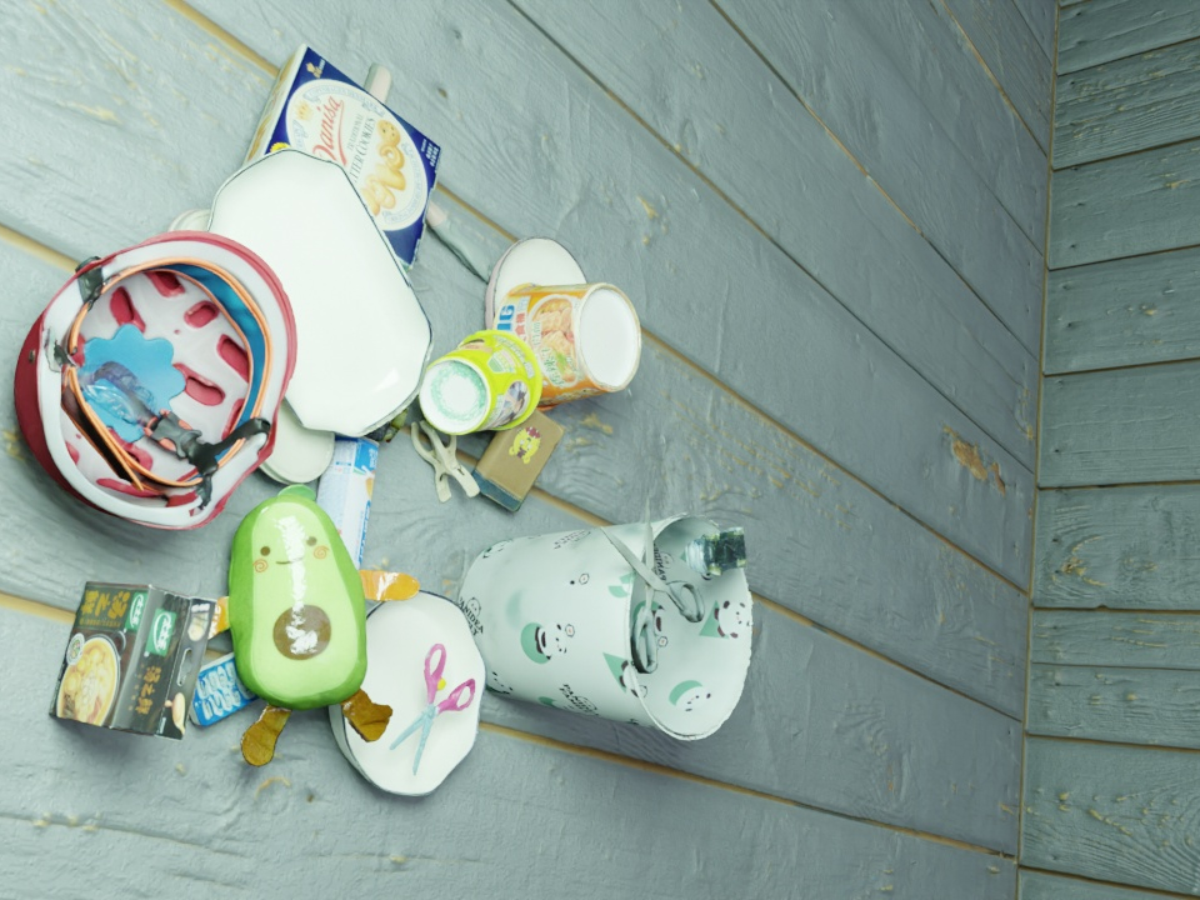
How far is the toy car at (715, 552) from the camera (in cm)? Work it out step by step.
Edges: (685, 561), (745, 547)
True size ≈ 6.3 cm
Size in pixels = √((745 − 685)² + (561 − 547)²) = 62 px
Focal length ≈ 1150 px
Distance = focal length × true size / size in pixels = 1150 × 6.3 / 62 = 116.9 cm
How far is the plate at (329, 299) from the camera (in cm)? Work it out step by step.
Edges: (267, 155), (388, 422)
True size ≈ 26.6 cm
Size in pixels = √((388 − 267)² + (422 − 155)²) = 293 px
Distance = focal length × true size / size in pixels = 1150 × 26.6 / 293 = 104.4 cm
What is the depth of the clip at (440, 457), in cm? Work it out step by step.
Edges: (411, 423), (448, 500)
True size ≈ 9.3 cm
Size in pixels = √((448 − 411)² + (500 − 423)²) = 85 px
Distance = focal length × true size / size in pixels = 1150 × 9.3 / 85 = 125.8 cm
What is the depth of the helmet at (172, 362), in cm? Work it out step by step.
Edges: (168, 232), (168, 530)
True size ≈ 24.2 cm
Size in pixels = 530 − 232 = 298 px
Distance = focal length × true size / size in pixels = 1150 × 24.2 / 298 = 93.4 cm
